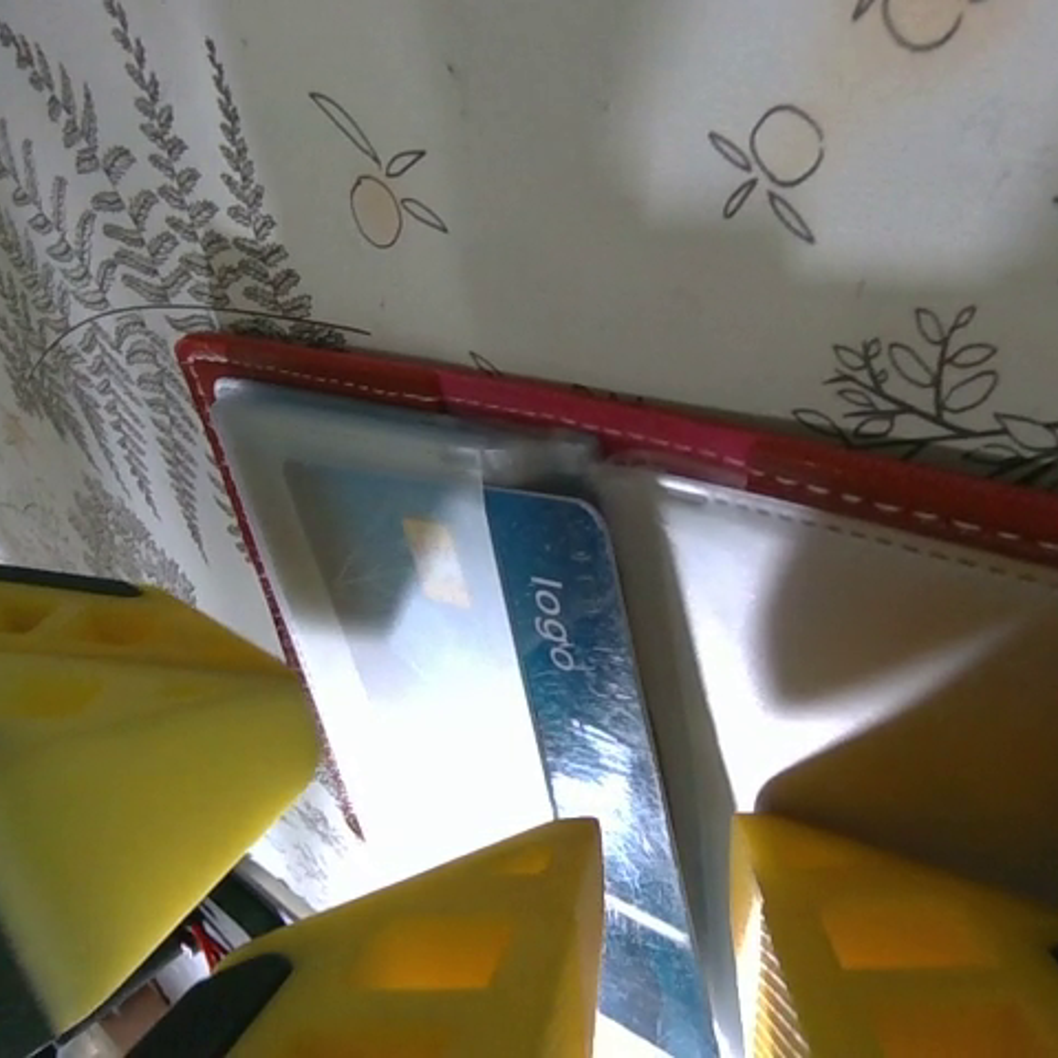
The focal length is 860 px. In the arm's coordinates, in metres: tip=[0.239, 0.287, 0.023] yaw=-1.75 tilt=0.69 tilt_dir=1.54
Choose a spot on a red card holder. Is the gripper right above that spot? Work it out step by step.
Red card holder: at (1003, 494)
Where the gripper would land: (712, 808)
Offset right in the picture ≈ 0.024 m
Offset up in the picture ≈ 0.048 m
Picture right, in the arm's axes = (cos(yaw), sin(yaw)) = (cos(-1.75), sin(-1.75)) = (-0.178, -0.984)
Picture up, in the arm's axes = (-sin(yaw), cos(yaw)) = (0.984, -0.178)
Move = offset right × picture right + offset up × picture up = 0.024 × (-0.178, -0.984) + 0.048 × (0.984, -0.178) = (0.043, -0.032) m
New position = tip + move = (0.239, 0.287) + (0.043, -0.032) = (0.282, 0.255) m
Distance to move = √(0.043² + (-0.032)²) = 0.054 m
Lined up (within 0.02 m)? 0.054 ≥ 0.02, so no
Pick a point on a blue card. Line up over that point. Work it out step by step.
Blue card: at (576, 662)
Where the gripper would land: (712, 808)
Offset right in the picture ≈ -0.017 m
Offset up in the picture ≈ 0.015 m
Picture right, in the arm's axes = (cos(yaw), sin(yaw)) = (cos(-1.75), sin(-1.75)) = (-0.178, -0.984)
Picture up, in the arm's axes = (-sin(yaw), cos(yaw)) = (0.984, -0.178)
Move = offset right × picture right + offset up × picture up = -0.017 × (-0.178, -0.984) + 0.015 × (0.984, -0.178) = (0.018, 0.014) m
New position = tip + move = (0.239, 0.287) + (0.018, 0.014) = (0.257, 0.301) m
Distance to move = √(0.018² + 0.014²) = 0.023 m
Already lined up (within 0.02 m)? 0.023 ≥ 0.02, so no
